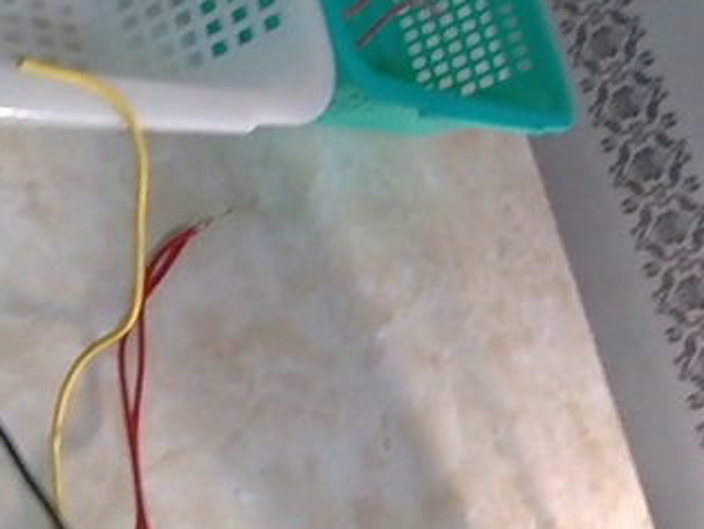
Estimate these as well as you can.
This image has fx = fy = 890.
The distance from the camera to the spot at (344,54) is 0.386 m.
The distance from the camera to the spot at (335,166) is 0.540 m.
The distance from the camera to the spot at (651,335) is 0.802 m.
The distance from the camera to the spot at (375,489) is 0.477 m.
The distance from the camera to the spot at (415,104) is 0.426 m.
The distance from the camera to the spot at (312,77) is 0.361 m.
